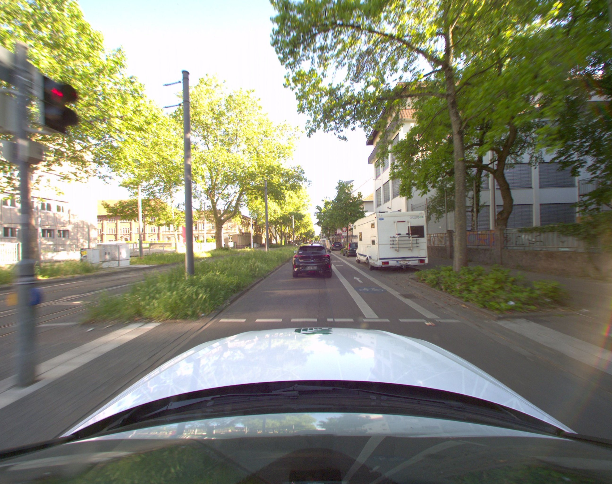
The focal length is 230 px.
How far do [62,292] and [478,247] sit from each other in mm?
18210

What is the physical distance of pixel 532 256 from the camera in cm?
908

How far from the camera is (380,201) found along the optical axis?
29.3 metres

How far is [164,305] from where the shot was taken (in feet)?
15.3

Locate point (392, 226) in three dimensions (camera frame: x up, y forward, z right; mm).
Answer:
(640, 10302, 3700)

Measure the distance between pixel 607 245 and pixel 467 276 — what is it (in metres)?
4.14

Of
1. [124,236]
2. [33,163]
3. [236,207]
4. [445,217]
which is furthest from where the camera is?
[124,236]

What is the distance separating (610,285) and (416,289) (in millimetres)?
4974

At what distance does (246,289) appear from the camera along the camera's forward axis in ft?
23.9

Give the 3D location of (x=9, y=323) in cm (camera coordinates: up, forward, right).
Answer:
(-175, 489, -642)

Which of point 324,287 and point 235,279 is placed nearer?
point 235,279

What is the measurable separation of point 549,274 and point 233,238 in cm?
7046

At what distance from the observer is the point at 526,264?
30.7 feet

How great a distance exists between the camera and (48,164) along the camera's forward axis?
104 inches

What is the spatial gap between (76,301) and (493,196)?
2772 centimetres

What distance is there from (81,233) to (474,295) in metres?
63.6

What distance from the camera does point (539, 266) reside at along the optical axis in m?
8.82

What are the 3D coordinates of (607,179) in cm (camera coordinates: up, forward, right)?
(284, 1068, 1388)

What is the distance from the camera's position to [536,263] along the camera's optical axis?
894cm

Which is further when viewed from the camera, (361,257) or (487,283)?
(361,257)

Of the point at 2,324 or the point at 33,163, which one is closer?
the point at 33,163

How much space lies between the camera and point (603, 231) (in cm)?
654

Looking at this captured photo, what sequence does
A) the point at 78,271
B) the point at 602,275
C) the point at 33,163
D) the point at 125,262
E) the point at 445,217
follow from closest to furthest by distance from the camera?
the point at 33,163 < the point at 602,275 < the point at 78,271 < the point at 125,262 < the point at 445,217
